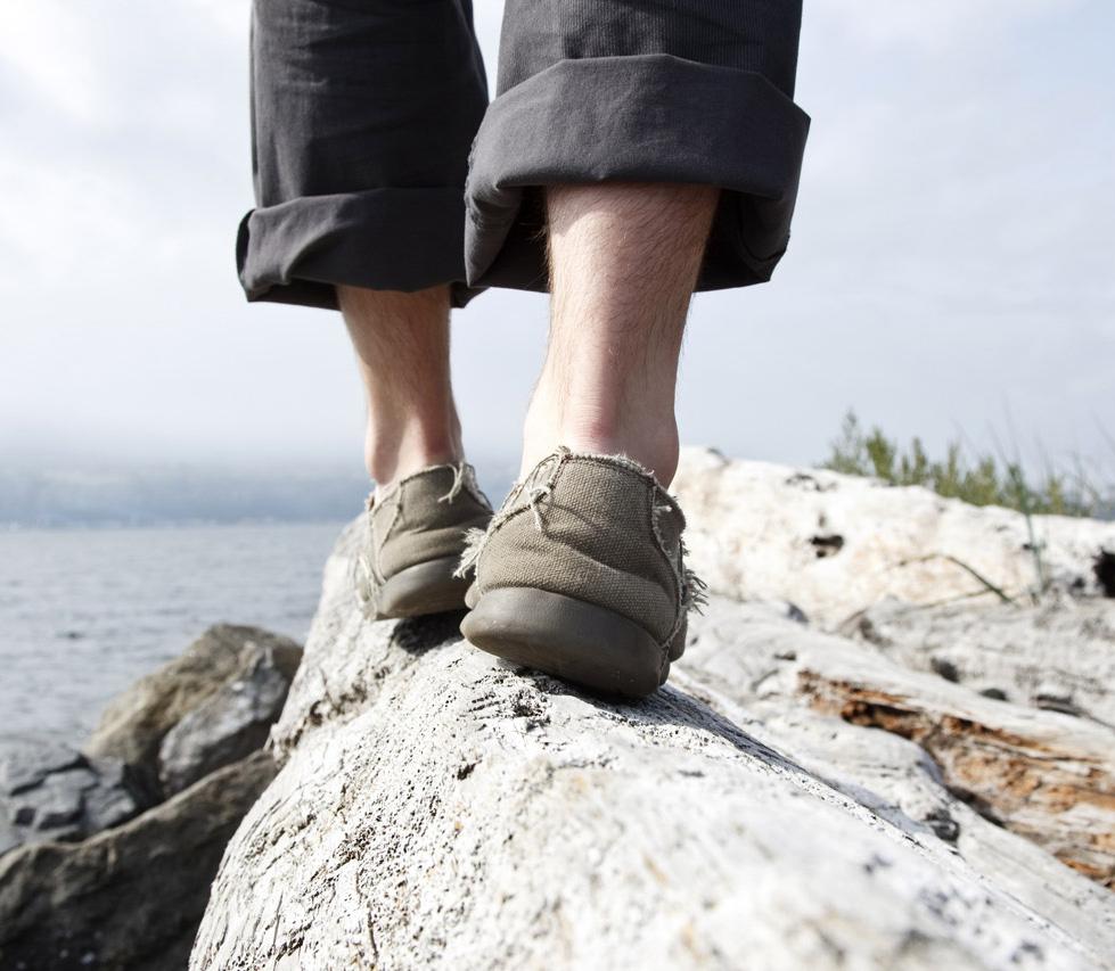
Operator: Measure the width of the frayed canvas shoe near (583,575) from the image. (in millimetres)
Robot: 119 millimetres
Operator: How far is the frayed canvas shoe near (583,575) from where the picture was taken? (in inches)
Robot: 27.2 inches
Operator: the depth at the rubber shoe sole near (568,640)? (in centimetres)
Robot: 67.8 centimetres
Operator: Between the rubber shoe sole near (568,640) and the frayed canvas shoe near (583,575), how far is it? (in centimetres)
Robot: 3.5 centimetres
